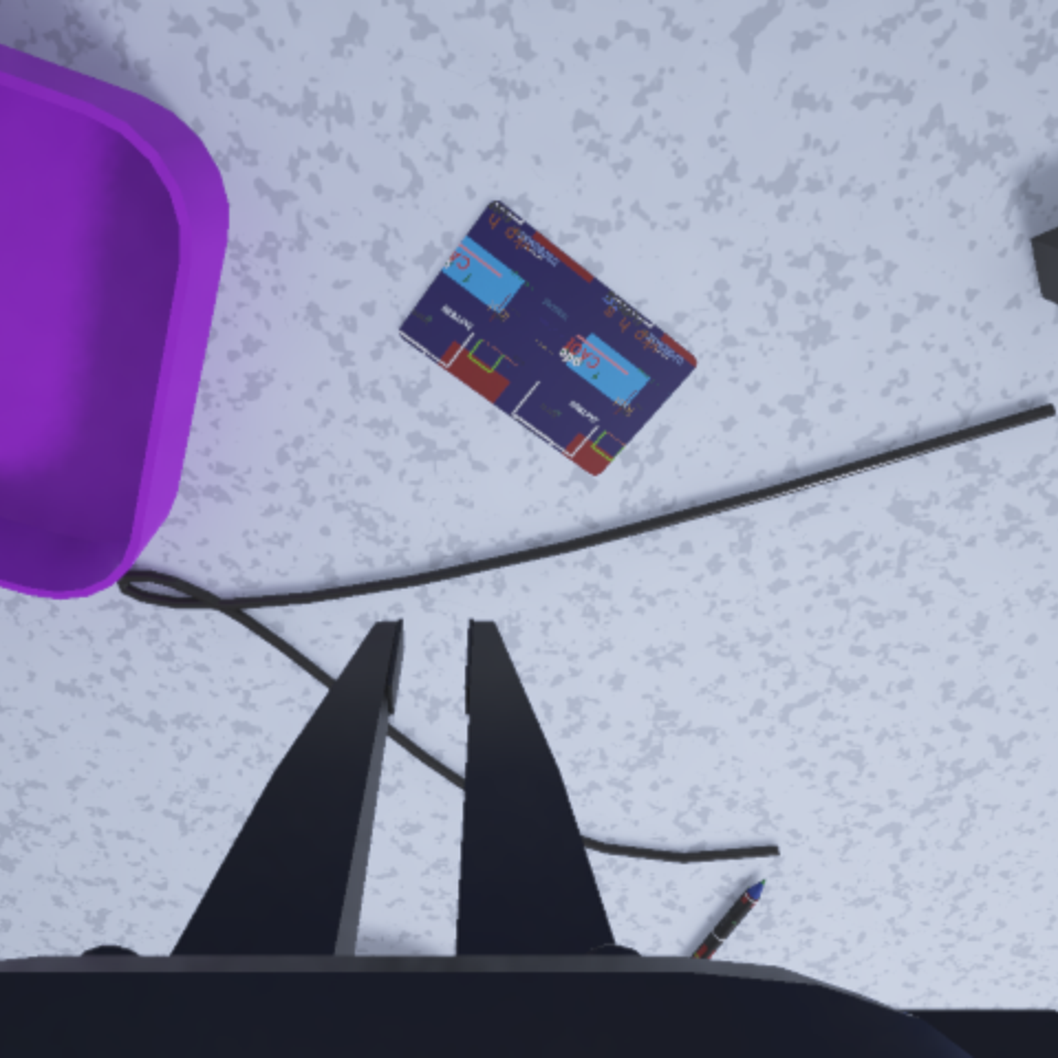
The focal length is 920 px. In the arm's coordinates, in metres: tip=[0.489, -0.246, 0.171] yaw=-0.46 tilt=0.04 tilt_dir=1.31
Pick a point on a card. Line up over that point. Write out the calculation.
Card: pixel (545, 340)
Where the gripper would land: (481, 296)
Offset right in the image ≈ 0.021 m
Offset up in the image ≈ -0.014 m
Image right, in the arm's axes = (cos(yaw), sin(yaw)) = (cos(-0.46), sin(-0.46)) = (0.896, -0.444)
Image up, in the arm's axes = (-sin(yaw), cos(yaw)) = (0.444, 0.896)
Move = offset right × image right + offset up × image up = 0.021 × (0.896, -0.444) + (-0.014) × (0.444, 0.896) = (0.013, -0.022) m
Target = tip + move = (0.489, -0.246) + (0.013, -0.022) = (0.502, -0.268) m
Length of the move = √(0.013² + (-0.022)²) = 0.026 m
Lined up before moving (within 0.02 m)? 0.026 ≥ 0.02, so no
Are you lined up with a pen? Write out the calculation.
Pen: pixel (730, 922)
Where the gripper would land: (481, 296)
Offset right in the image ≈ 0.112 m
Offset up in the image ≈ -0.287 m
Image right, in the arm's axes = (cos(yaw), sin(yaw)) = (cos(-0.46), sin(-0.46)) = (0.896, -0.444)
Image up, in the arm's axes = (-sin(yaw), cos(yaw)) = (0.444, 0.896)
Move = offset right × image right + offset up × image up = 0.112 × (0.896, -0.444) + (-0.287) × (0.444, 0.896) = (-0.027, -0.307) m
Target = tip + move = (0.489, -0.246) + (-0.027, -0.307) = (0.462, -0.553) m
Length of the move = √((-0.027)² + (-0.307)²) = 0.308 m
Lined up (within 0.02 m)? 0.308 ≥ 0.02, so no
